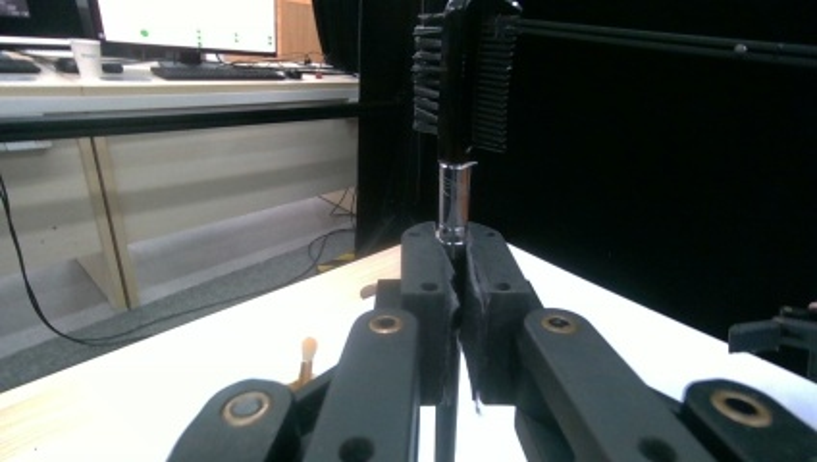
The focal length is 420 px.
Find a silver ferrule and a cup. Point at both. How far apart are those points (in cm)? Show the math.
Silver ferrule: pixel (455, 172), depth ~ 9.0 cm
Cup: pixel (85, 51), depth ~ 115.7 cm
Gap across the image ~ 103.7 cm
Depth gap = 115.7 - 9.0 = 106.7 cm
Straight-line distance = sqrt(gap across the image**2 + depth gap**2) = sqrt(103.7**2 + 106.7**2) = 148.8 cm
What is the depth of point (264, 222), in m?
1.938
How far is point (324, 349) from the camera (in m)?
0.424
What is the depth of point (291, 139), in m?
1.624
